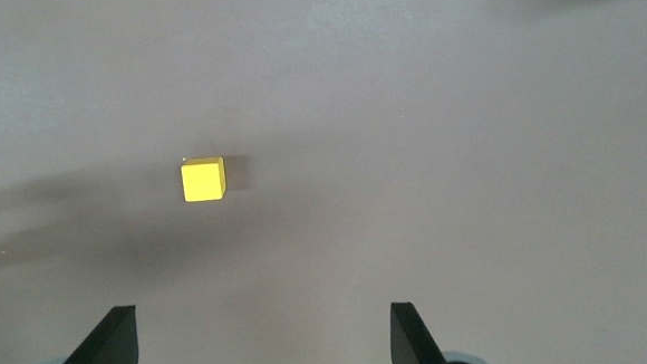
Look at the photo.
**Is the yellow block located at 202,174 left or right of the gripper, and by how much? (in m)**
left by 0.102 m

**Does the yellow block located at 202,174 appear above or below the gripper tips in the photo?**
above

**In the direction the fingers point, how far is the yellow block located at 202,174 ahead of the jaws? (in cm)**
about 39.5 cm

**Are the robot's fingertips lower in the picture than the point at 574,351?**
no

